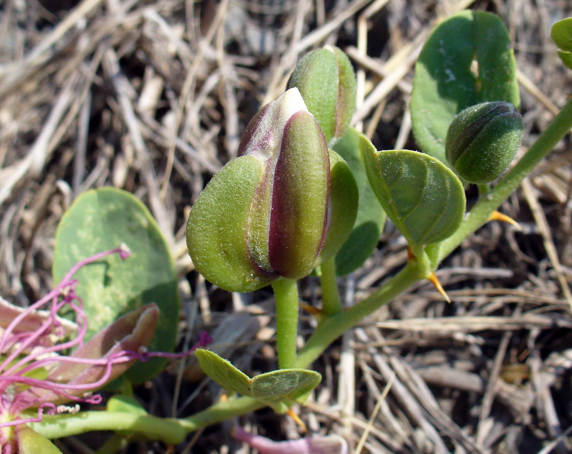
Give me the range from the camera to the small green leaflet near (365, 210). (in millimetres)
Around 117 millimeters.
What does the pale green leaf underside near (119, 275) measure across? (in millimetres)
Around 18 millimeters.
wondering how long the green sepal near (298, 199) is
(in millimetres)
Around 18 millimeters.
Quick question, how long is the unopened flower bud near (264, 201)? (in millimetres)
Around 22 millimeters.
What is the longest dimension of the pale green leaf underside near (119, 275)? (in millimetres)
Around 29 millimeters.
